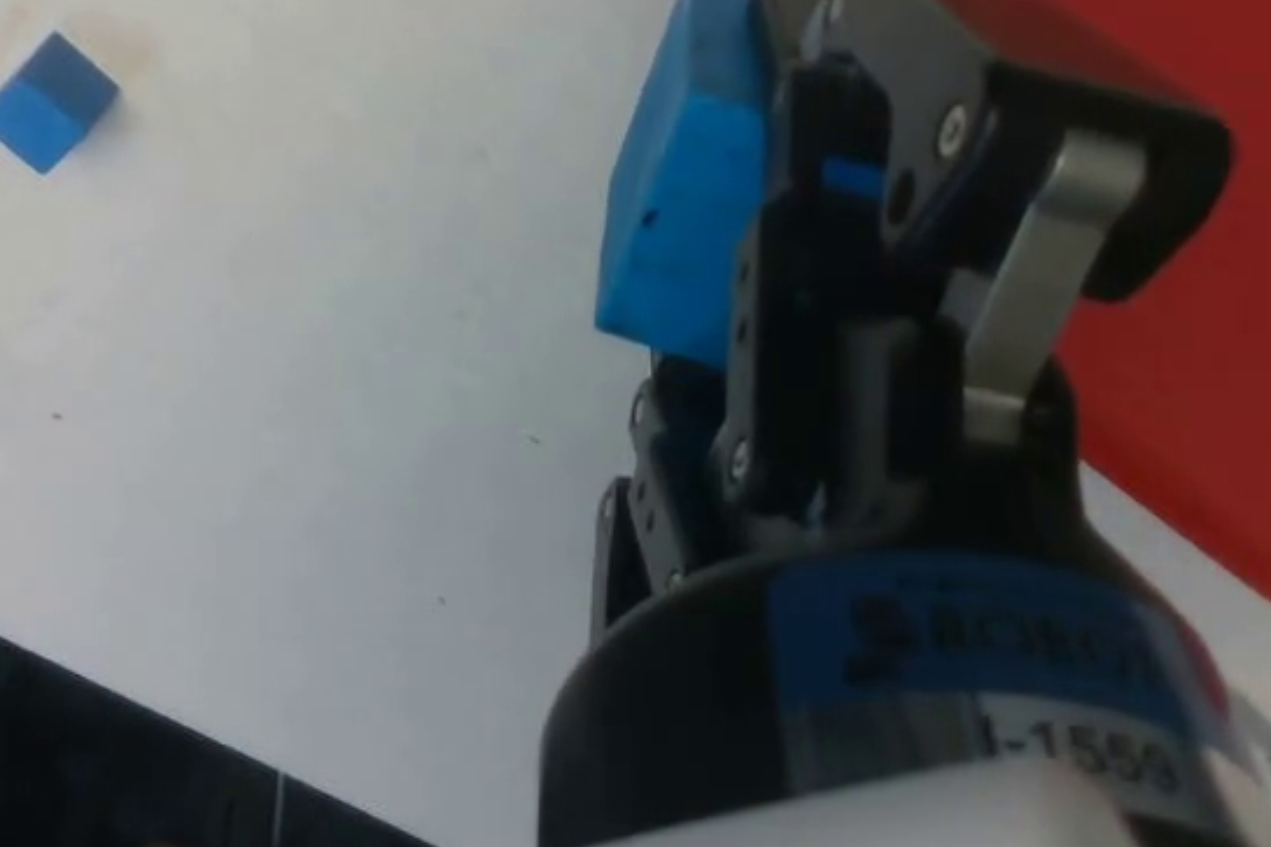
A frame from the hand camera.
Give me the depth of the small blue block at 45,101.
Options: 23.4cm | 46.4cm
46.4cm
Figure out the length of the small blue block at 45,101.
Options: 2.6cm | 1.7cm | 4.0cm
4.0cm
